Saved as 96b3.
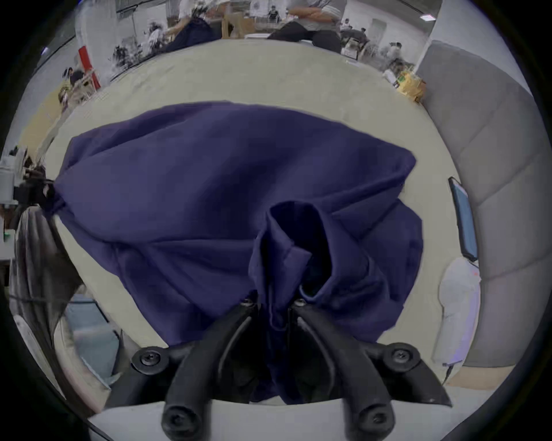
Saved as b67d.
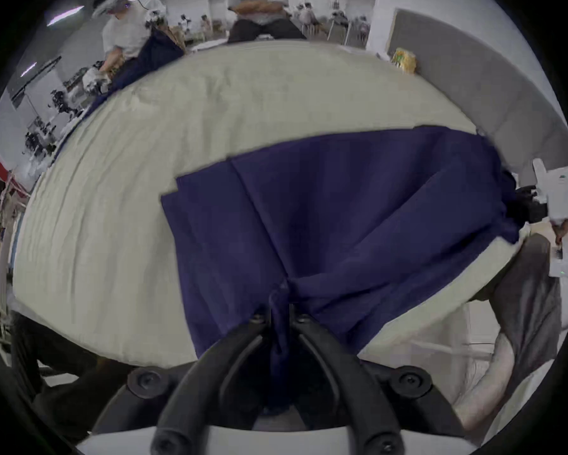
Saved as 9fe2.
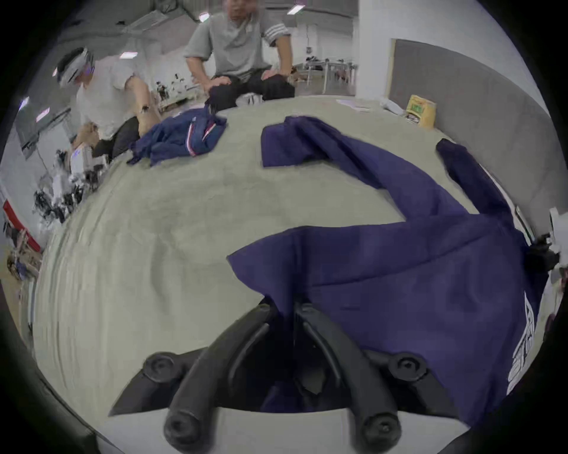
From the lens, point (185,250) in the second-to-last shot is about 13.7cm away.
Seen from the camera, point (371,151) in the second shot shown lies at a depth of 17.1cm.
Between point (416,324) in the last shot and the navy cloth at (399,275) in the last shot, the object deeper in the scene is the navy cloth at (399,275) in the last shot.
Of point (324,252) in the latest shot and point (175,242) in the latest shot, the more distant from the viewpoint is point (175,242) in the latest shot.
